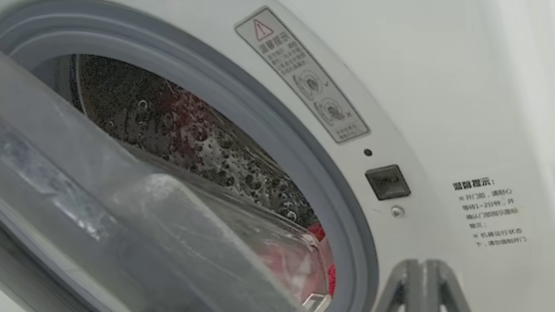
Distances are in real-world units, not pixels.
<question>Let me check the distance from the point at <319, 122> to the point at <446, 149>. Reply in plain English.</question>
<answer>About 0.062 m.</answer>
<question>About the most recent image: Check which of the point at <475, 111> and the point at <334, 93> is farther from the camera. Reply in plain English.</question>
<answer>The point at <334, 93> is more distant.</answer>
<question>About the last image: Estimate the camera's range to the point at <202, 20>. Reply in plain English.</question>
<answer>The point at <202, 20> sits about 0.249 m away.</answer>
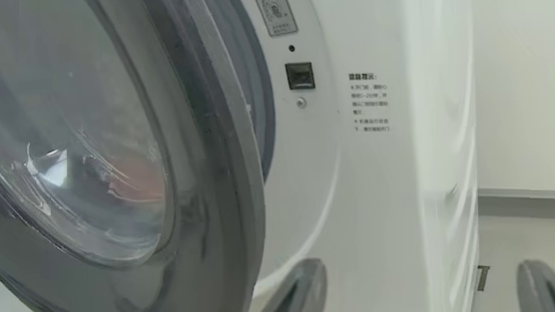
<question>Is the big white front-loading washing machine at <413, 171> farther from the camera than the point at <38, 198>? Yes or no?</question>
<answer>no</answer>
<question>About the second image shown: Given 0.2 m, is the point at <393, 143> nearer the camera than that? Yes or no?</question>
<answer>no</answer>
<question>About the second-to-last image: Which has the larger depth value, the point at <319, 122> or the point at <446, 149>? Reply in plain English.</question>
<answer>It would be the point at <319, 122>.</answer>
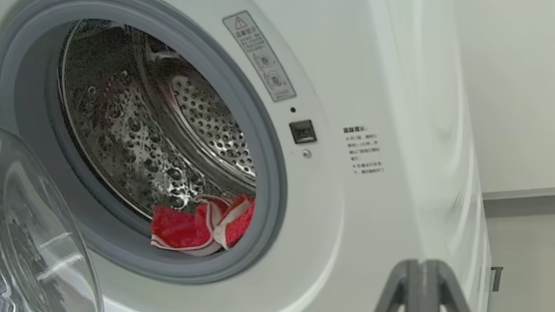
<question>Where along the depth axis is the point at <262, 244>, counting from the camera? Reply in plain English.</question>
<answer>About 0.489 m from the camera.</answer>
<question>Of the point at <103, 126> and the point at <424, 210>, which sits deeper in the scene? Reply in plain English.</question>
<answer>The point at <103, 126> lies farther out.</answer>
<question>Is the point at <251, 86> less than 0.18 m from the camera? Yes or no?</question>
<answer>no</answer>
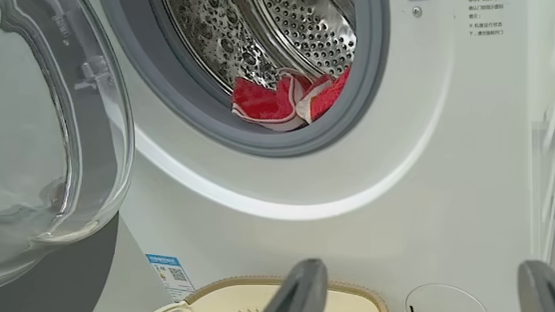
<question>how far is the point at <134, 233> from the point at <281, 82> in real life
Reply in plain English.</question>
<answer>Best guess: 0.297 m.</answer>
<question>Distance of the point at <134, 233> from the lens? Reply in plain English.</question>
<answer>Roughly 0.710 m.</answer>
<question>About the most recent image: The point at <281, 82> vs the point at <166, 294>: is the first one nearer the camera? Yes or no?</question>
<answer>yes</answer>
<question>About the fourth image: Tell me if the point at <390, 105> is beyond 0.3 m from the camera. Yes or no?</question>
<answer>yes</answer>
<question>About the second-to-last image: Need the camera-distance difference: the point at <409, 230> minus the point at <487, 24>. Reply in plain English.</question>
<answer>I'd say -0.399 m.</answer>
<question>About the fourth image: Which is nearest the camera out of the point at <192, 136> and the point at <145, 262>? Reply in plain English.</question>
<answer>Looks like the point at <192, 136>.</answer>
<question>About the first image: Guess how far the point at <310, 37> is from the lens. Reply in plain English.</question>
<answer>The camera is 0.217 m from the point at <310, 37>.</answer>
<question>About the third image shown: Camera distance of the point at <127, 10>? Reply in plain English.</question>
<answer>It's 0.441 m away.</answer>
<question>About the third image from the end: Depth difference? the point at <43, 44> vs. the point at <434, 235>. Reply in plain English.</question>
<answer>Estimated 0.121 m.</answer>
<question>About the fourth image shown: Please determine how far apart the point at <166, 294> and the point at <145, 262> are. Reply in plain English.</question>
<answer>Roughly 0.124 m in a straight line.</answer>
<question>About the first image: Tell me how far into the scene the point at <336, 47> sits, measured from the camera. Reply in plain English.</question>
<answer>It's roughly 0.212 m from the lens.</answer>
